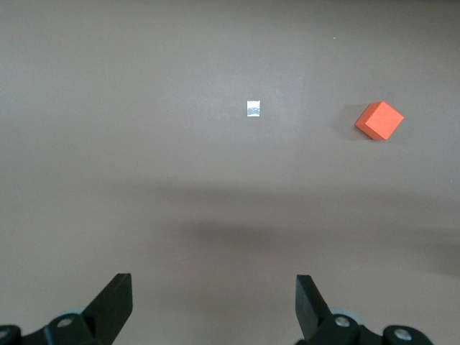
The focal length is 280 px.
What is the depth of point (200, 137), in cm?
53.9
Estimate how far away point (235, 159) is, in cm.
54.4
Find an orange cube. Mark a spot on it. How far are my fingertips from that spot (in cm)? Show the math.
Where the fingertips would meet: at (214, 280), depth ~ 16.4 cm
Orange cube: at (379, 121), depth ~ 48.0 cm
Ahead = object depth - fingertip depth = 48.0 - 16.4 = 31.6 cm
Right of the fingertips ~ 26.5 cm
Down from the fingertips ~ -15.7 cm
Straight-line distance = sqrt(ahead**2 + right**2 + down**2) = sqrt(31.6**2 + 26.5**2 + (-15.7)**2) = 44.1 cm
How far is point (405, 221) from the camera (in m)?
0.553
